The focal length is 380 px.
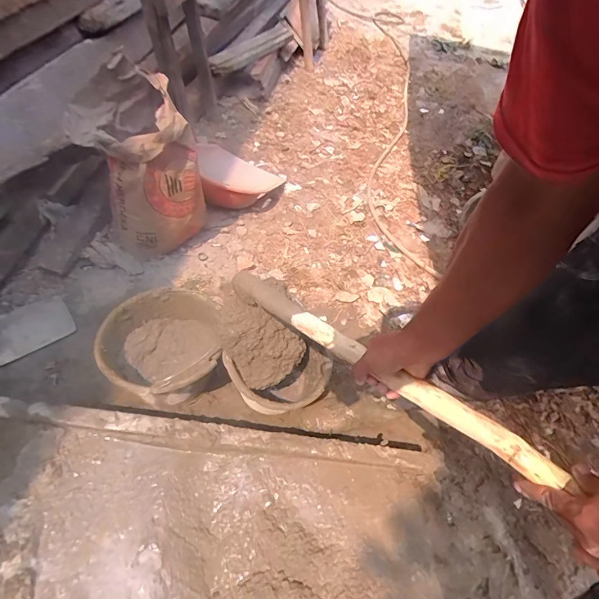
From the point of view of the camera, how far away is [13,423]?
2.773 feet

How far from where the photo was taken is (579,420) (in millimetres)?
1149

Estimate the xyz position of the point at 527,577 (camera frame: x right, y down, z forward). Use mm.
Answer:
(529, 647, 885)

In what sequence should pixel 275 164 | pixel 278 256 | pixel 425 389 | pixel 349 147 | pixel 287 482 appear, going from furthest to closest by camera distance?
1. pixel 349 147
2. pixel 275 164
3. pixel 278 256
4. pixel 287 482
5. pixel 425 389

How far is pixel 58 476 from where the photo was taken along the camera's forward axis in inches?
31.26

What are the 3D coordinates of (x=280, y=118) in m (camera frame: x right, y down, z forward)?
(-0.106, -0.985, 2.071)

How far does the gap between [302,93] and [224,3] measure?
27.56 inches

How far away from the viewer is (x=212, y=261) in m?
1.366

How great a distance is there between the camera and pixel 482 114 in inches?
94.93

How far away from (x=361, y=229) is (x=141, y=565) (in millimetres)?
1313

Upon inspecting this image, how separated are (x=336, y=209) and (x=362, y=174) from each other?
13.06 inches

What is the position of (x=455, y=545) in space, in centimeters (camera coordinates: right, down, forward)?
(37.3, 58.7, 90.8)

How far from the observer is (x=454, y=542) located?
0.910m

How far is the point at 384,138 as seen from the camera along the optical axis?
2125mm

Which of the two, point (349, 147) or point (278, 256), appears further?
point (349, 147)

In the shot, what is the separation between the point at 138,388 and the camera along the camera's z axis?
0.834m

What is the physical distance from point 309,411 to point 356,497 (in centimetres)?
25.3

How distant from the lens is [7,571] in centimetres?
69.3

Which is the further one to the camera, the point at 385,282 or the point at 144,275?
the point at 385,282

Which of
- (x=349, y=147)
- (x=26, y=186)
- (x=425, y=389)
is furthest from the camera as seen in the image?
(x=349, y=147)

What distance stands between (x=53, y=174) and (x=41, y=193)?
0.322ft

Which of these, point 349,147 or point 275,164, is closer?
point 275,164

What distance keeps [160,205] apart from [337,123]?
1379 mm
